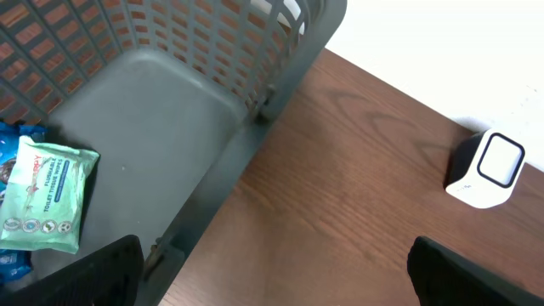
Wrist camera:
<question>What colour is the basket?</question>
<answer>The basket is grey.</answer>
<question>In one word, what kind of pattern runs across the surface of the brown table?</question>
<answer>Woodgrain</answer>
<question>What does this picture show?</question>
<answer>A plastic basket with a few packets in it sits on a wooden surface, with a small black-and-white device off to the right and dark gripper fingers at the bottom edge.</answer>
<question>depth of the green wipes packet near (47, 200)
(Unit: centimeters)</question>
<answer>30.8 cm</answer>
